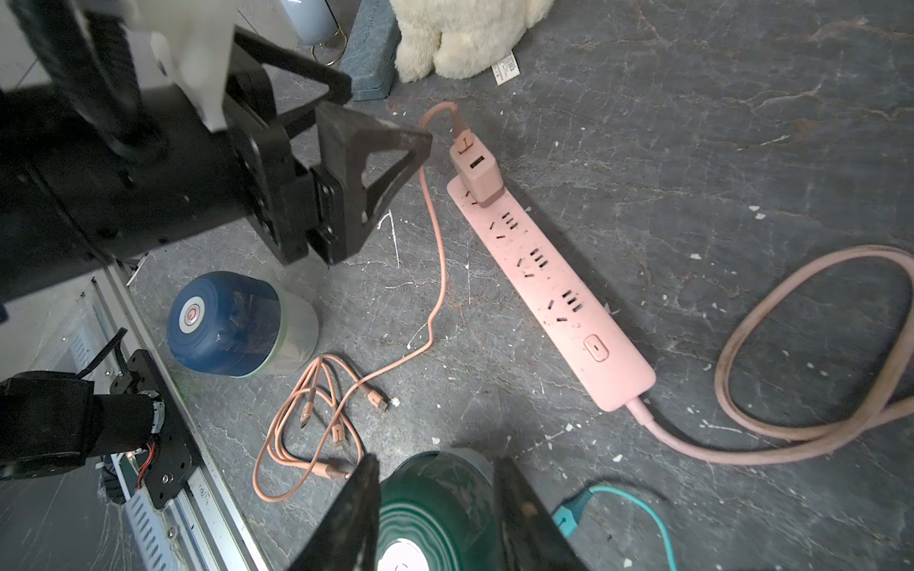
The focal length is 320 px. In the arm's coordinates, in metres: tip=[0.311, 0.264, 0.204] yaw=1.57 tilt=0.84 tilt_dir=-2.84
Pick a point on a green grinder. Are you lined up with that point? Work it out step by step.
Green grinder: at (436, 530)
Going straight down, the gripper lands at: (515, 426)
Error right in the picture ≈ -0.029 m
Error up in the picture ≈ -0.040 m
Picture right, in the arm's axes = (cos(yaw), sin(yaw)) = (cos(1.57), sin(1.57)) = (0.001, 1.000)
Picture up, in the arm's axes = (-sin(yaw), cos(yaw)) = (-1.000, 0.001)
Move = error right × picture right + error up × picture up = -0.029 × (0.001, 1.000) + (-0.040) × (-1.000, 0.001) = (0.040, -0.029) m
Target = tip + move = (0.311, 0.264) + (0.040, -0.029) = (0.351, 0.235) m
Distance to move = √(0.040² + (-0.029)²) = 0.049 m
Lined up (within 0.02 m)? 0.049 ≥ 0.02, so no
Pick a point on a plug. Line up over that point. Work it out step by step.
Plug: at (474, 161)
Going straight down, the gripper lands at: (515, 426)
Error right in the picture ≈ -0.010 m
Error up in the picture ≈ 0.188 m
Picture right, in the arm's axes = (cos(yaw), sin(yaw)) = (cos(1.57), sin(1.57)) = (0.001, 1.000)
Picture up, in the arm's axes = (-sin(yaw), cos(yaw)) = (-1.000, 0.001)
Move = error right × picture right + error up × picture up = -0.010 × (0.001, 1.000) + 0.188 × (-1.000, 0.001) = (-0.188, -0.010) m
Target = tip + move = (0.311, 0.264) + (-0.188, -0.010) = (0.123, 0.254) m
Distance to move = √((-0.188)² + (-0.010)²) = 0.188 m
Lined up before moving (within 0.02 m)? 0.188 ≥ 0.02, so no
